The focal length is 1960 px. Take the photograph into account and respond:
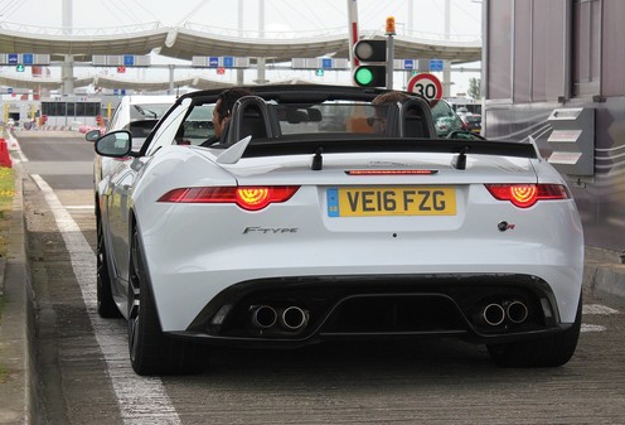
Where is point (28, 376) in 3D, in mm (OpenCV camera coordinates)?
(-1246, 719, 8608)

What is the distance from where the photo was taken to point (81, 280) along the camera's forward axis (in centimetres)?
1545

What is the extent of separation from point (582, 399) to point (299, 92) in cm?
254

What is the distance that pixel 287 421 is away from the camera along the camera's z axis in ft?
26.0

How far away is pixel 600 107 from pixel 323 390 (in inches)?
314

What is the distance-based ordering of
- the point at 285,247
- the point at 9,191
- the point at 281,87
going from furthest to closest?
1. the point at 9,191
2. the point at 281,87
3. the point at 285,247

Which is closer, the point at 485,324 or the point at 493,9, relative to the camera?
the point at 485,324

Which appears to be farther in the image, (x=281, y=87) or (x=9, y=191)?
(x=9, y=191)

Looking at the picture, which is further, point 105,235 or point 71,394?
point 105,235

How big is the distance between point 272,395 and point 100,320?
143 inches

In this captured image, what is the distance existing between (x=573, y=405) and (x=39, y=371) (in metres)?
2.80

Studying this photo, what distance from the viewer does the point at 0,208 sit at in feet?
75.0

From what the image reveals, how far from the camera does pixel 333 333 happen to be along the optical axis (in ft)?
28.1

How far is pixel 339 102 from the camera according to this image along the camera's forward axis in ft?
33.7

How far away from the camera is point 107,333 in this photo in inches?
448

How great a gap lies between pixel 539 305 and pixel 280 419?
1522 millimetres

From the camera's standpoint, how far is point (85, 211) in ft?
87.3

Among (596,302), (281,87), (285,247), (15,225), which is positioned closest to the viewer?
(285,247)

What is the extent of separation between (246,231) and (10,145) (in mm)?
67483

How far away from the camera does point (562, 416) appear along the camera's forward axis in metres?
8.05

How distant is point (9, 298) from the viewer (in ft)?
39.6

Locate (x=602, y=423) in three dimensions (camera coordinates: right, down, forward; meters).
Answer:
(1.17, 0.85, 7.89)

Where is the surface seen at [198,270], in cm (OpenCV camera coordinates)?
(-49, 25, 850)
